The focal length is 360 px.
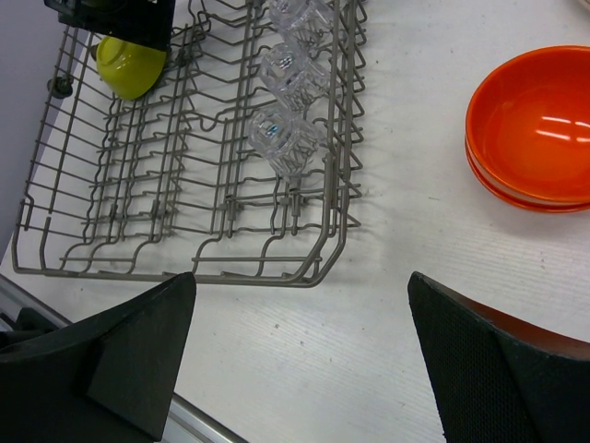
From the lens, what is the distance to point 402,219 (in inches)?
12.89

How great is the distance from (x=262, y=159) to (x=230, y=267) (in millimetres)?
126

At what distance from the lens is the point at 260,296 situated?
0.378 meters

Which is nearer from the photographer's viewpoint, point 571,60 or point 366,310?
point 571,60

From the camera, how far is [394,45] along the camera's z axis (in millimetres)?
369

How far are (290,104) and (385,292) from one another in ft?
0.631

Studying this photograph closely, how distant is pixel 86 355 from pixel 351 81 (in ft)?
1.187

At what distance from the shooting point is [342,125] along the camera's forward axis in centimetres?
37.1

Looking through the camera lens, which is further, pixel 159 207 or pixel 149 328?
pixel 159 207

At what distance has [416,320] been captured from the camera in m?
0.144

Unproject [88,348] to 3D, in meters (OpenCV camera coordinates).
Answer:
(-0.047, 0.027, 0.079)

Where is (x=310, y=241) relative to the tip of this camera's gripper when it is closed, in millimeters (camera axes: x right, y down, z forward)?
(9, -4, 214)

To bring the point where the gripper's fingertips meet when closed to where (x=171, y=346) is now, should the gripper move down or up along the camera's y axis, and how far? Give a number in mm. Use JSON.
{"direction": "down", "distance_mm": 24}

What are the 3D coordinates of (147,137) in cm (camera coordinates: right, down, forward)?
(-22.4, -13.0, 52.0)

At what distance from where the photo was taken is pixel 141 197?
49.6 centimetres

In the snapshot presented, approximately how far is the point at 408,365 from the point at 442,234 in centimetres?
11.2

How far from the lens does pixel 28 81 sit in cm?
64.7

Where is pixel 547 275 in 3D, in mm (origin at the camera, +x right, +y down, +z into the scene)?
(183, 36, 268)

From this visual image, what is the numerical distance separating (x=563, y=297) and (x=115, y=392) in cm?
29.3

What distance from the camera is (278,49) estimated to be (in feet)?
1.108

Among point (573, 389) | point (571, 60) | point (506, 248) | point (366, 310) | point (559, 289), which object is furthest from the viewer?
point (366, 310)

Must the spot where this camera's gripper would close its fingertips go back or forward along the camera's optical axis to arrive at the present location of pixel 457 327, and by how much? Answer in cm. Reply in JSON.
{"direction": "back", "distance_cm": 4.4}

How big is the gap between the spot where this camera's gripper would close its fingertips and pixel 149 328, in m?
0.062

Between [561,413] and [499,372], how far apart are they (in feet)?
0.065

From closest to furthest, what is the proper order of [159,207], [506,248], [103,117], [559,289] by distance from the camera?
[559,289] → [506,248] → [159,207] → [103,117]

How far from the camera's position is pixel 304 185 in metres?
0.378

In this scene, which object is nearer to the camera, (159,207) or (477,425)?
(477,425)
